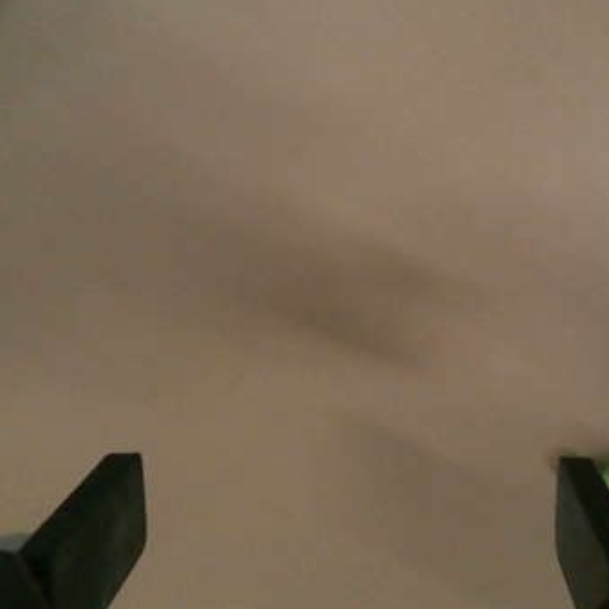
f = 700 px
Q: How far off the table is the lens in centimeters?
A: About 20.7 centimeters.
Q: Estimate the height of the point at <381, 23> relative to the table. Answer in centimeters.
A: About 0.0 centimeters.
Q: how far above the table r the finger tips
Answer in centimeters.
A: About 5.9 centimeters.
